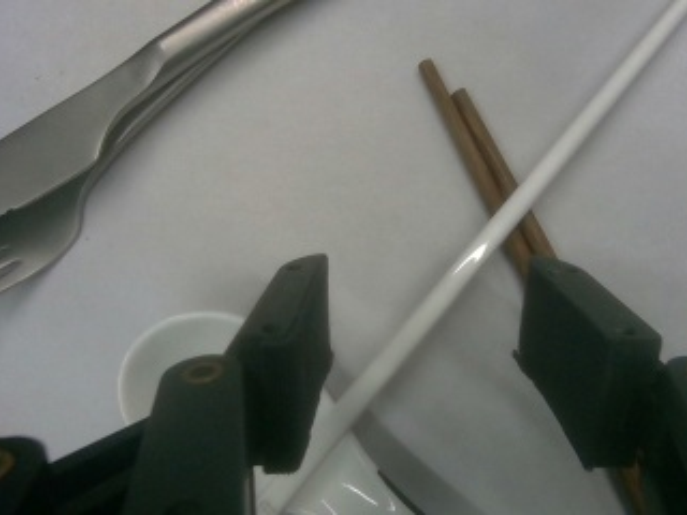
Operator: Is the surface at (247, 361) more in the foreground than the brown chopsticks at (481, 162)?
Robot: Yes.
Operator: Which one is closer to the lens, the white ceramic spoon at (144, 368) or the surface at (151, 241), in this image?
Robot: white ceramic spoon at (144, 368)
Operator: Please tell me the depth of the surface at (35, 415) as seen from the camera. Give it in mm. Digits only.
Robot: 147
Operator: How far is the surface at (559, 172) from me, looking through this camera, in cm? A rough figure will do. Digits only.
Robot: 12
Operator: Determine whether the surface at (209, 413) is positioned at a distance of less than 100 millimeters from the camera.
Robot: Yes.
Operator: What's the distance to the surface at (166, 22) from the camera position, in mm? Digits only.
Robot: 156
